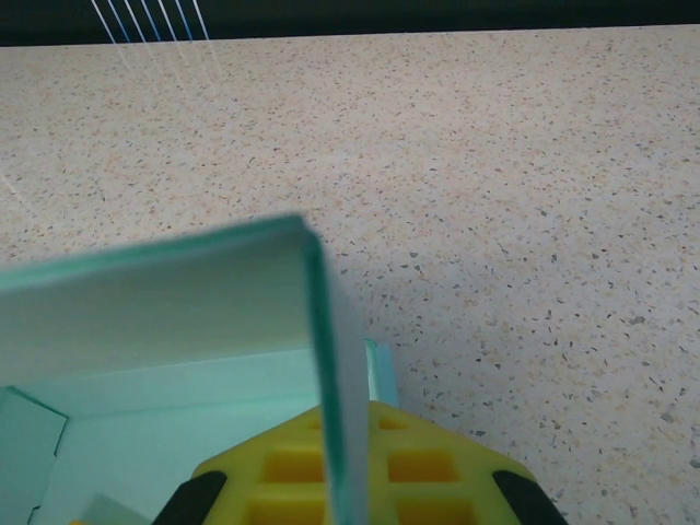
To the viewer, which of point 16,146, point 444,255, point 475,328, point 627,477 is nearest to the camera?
point 627,477

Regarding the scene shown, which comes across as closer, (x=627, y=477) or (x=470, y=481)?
(x=470, y=481)

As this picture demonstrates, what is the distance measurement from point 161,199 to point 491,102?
240 mm

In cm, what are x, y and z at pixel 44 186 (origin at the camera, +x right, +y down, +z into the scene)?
(-22.2, -5.8, 30.6)

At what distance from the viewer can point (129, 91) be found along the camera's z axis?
37.6 centimetres

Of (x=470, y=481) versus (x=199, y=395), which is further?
(x=199, y=395)

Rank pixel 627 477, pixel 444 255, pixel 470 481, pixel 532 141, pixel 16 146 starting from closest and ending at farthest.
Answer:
pixel 470 481
pixel 627 477
pixel 444 255
pixel 532 141
pixel 16 146

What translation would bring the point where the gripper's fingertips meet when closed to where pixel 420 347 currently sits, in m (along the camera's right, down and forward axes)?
(0.031, 0.003, 0.106)

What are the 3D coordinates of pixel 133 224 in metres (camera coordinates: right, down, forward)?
(-0.138, -0.027, 0.271)

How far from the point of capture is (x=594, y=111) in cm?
28.9

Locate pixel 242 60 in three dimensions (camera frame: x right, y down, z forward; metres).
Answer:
(-0.099, -0.187, 0.386)

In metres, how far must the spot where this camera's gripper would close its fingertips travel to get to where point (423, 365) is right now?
0.105

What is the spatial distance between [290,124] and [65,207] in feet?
0.544

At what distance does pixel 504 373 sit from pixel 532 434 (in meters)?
0.027

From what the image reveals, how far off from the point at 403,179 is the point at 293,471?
0.719 ft

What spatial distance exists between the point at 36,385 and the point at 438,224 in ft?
0.671

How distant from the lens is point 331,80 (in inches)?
13.73

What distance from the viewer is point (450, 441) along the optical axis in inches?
2.84

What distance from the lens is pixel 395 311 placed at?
8.35 inches

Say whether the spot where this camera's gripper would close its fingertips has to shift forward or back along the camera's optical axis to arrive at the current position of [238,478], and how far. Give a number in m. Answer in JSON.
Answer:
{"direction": "back", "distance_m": 0.031}

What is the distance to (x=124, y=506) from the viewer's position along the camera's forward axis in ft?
0.547

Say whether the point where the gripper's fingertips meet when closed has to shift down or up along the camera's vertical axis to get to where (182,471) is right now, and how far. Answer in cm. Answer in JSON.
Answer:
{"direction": "down", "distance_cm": 4.8}

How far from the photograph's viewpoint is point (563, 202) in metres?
0.242

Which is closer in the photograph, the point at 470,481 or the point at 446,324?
the point at 470,481

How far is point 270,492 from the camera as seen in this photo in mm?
59

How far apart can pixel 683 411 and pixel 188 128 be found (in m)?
0.346

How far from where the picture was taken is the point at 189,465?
17.2 centimetres
